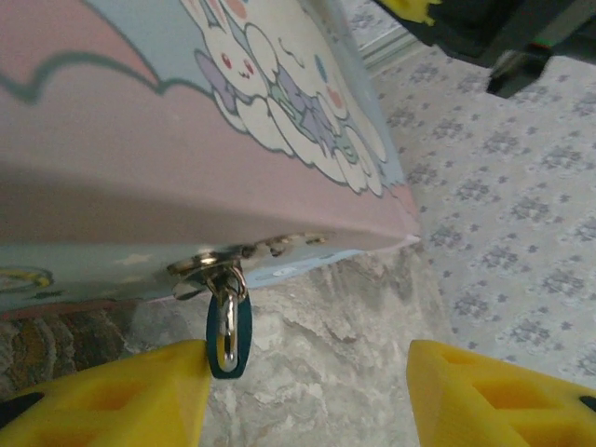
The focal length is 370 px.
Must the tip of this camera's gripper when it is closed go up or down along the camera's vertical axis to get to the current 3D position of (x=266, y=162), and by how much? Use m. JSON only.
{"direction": "up", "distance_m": 0.045}

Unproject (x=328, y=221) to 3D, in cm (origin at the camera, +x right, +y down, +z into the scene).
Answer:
(0.7, 0.0, 7.6)

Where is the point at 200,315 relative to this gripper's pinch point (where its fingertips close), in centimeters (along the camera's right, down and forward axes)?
(-3.6, -0.2, 3.7)

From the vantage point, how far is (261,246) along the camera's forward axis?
0.076 meters

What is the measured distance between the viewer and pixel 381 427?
222 mm

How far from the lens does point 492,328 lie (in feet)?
1.771

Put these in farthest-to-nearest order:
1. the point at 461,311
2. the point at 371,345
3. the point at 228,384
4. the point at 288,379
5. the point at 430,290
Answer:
the point at 461,311
the point at 430,290
the point at 371,345
the point at 288,379
the point at 228,384

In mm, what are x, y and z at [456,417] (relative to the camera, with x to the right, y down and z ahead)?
(29, 35, 65)

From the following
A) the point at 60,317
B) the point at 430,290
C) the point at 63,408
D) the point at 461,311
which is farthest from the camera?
the point at 461,311

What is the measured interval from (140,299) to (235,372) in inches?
1.48

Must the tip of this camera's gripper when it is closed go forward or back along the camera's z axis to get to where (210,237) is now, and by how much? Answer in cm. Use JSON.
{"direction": "back", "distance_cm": 3.1}

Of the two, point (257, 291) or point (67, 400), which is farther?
point (257, 291)

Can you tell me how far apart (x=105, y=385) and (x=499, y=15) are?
0.144 meters

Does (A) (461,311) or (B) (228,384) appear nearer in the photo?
(B) (228,384)

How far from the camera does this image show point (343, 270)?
0.257 metres

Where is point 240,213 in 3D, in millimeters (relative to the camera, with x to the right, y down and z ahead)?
(-8, -1, 54)

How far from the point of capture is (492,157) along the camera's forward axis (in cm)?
57.0

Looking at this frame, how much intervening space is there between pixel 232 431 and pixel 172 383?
6.5 cm

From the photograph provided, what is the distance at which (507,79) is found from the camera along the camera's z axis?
0.459ft

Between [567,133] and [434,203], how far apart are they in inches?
8.18

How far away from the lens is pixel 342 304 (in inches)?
9.27

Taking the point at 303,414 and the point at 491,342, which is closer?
the point at 303,414

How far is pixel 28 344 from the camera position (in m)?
0.081

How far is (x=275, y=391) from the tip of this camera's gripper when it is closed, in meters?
0.067

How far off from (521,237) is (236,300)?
1.884ft

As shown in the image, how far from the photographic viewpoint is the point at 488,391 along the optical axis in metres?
0.070

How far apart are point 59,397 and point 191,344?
0.093ft
